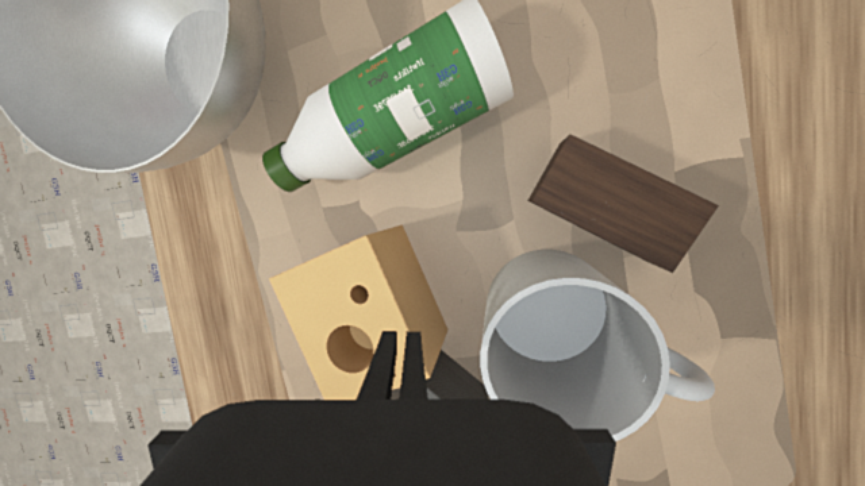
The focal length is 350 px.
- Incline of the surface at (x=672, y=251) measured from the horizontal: 0°
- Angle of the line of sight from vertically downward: 13°
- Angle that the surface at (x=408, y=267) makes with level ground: 90°
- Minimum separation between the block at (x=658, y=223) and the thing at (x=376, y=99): 3.8 centimeters
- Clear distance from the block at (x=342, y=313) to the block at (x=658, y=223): 8.5 centimeters
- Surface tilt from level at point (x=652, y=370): 90°
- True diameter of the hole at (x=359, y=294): 1.1 centimeters
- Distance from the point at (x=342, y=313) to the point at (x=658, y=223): 17.8 centimeters
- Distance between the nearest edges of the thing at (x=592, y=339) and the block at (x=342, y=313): 3.0 centimeters
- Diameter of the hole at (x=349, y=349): 2.8 centimeters
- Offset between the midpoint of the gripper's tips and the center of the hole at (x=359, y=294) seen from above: 3.3 centimeters
